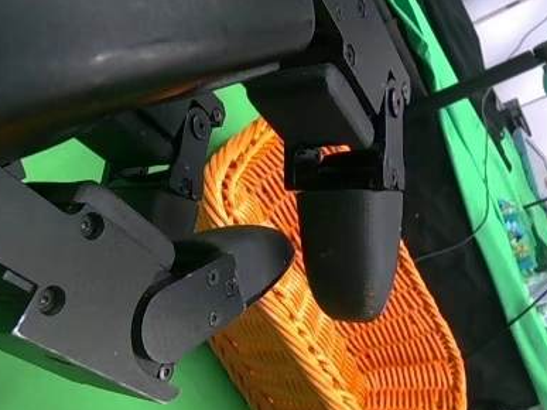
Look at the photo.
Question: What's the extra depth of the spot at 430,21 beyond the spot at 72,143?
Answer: 27.6 inches, approximately.

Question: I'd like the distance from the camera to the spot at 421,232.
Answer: Somewhere near 35.5 inches.

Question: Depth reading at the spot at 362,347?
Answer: 19.0 inches, roughly.

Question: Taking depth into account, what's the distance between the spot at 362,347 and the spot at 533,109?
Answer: Roughly 64.7 inches in a straight line.

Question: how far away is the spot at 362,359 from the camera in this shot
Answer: Around 19.0 inches.

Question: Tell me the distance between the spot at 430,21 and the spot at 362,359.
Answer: About 29.8 inches apart.

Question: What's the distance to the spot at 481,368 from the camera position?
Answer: 38.2 inches, roughly.

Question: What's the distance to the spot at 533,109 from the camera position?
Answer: I'd say 72.1 inches.

